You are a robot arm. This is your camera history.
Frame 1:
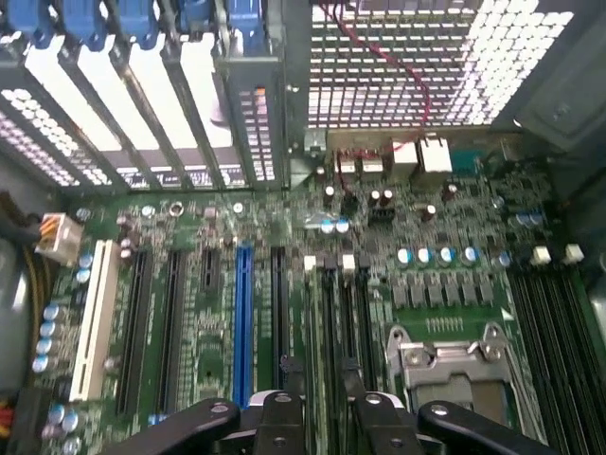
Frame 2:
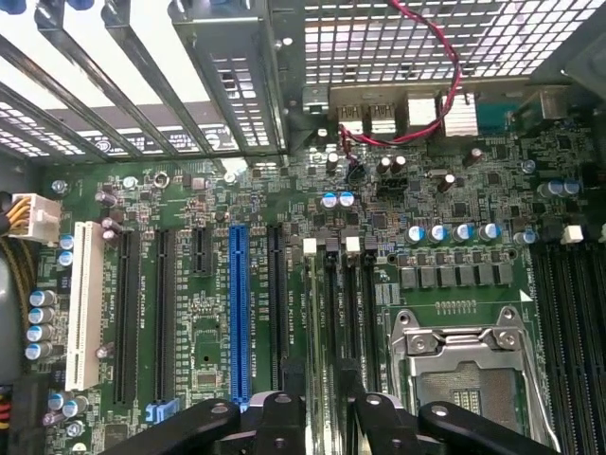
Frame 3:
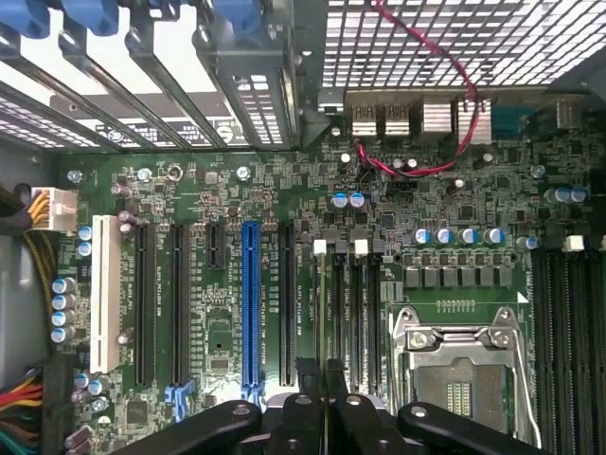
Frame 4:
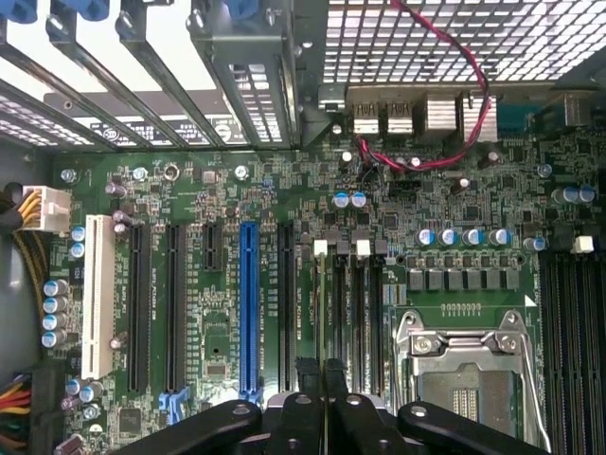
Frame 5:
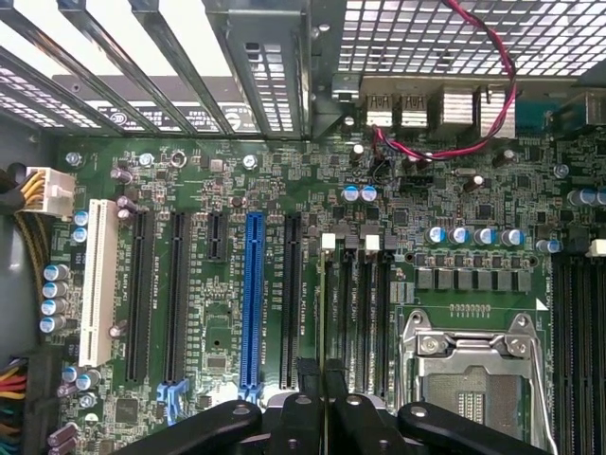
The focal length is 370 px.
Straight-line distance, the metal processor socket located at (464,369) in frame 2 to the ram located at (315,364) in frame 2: 77 mm.
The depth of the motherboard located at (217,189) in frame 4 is 213 mm.
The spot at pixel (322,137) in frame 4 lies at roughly 213 mm from the camera.
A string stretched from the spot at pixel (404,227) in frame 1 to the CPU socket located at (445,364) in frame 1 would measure 85 mm.
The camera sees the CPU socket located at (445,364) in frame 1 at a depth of 201 mm.
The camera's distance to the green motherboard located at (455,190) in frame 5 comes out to 204 mm.
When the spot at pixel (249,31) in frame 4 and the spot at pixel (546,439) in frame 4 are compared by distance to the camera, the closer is the spot at pixel (249,31) in frame 4.
